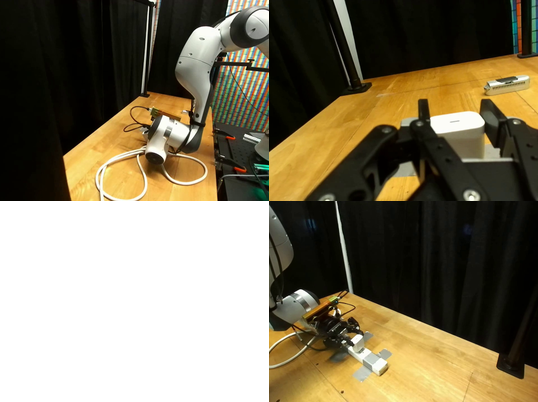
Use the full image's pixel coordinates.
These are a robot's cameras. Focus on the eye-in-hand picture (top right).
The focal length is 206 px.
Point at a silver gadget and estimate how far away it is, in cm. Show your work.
Location: (508, 85)
Edges: (484, 89), (529, 81)
Apparent size = sqrt((529 - 484)^2 + (89 - 81)^2) = 46 px
True size ≈ 9.0 cm
Depth = focal length * true size / apparent size = 206 * 9.0 / 46 = 40.3 cm
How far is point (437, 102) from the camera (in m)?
0.445
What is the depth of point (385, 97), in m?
0.547
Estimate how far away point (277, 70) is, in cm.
51.4
